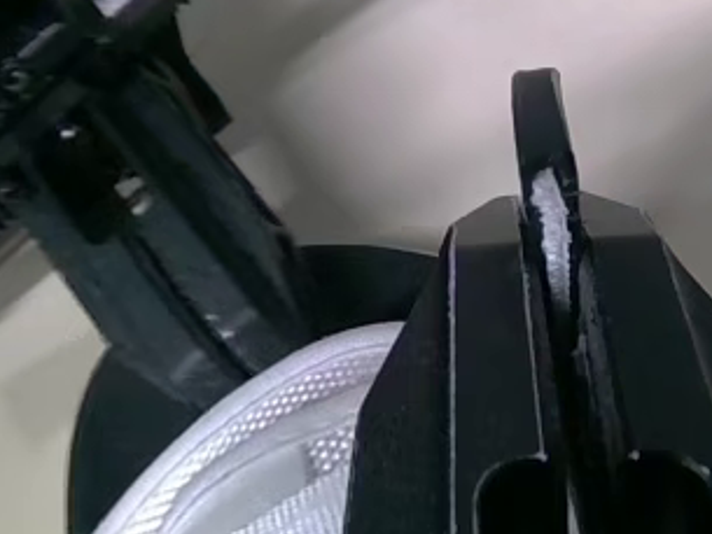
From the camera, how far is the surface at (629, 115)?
Roughly 17.7 cm from the viewpoint.
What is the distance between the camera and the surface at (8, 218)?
The surface at (8, 218) sits about 17.9 cm away.
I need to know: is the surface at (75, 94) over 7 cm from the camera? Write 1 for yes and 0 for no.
1
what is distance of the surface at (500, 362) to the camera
7.0 cm or so.
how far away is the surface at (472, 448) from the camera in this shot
I'd estimate 6.5 cm.
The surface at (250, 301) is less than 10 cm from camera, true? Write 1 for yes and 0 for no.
0
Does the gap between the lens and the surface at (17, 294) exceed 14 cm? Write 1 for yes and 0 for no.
1
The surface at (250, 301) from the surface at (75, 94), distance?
roughly 4.3 cm
